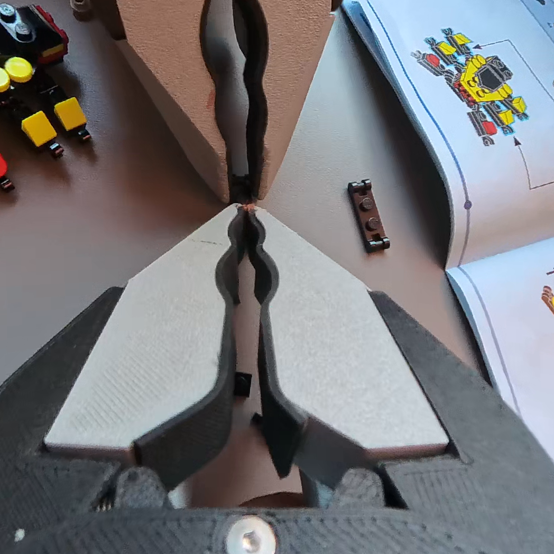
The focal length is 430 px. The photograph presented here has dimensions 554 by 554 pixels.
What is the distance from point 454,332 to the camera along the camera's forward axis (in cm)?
17.1

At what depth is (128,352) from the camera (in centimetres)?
7.9

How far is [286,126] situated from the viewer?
13.8 cm

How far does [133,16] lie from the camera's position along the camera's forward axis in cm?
10.5

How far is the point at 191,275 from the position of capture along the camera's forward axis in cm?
9.9

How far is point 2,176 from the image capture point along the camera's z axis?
13.9 cm

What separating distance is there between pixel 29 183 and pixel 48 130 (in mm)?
22

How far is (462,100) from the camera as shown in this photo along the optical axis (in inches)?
6.57

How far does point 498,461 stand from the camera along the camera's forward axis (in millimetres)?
67

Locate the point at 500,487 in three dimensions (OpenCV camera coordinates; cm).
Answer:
(3.1, 2.9, 6.4)

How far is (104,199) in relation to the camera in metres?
0.151

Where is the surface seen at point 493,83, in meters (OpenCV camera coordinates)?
(0.085, -0.079, 0.173)

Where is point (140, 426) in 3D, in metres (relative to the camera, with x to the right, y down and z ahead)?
(-0.022, 0.023, 0.067)
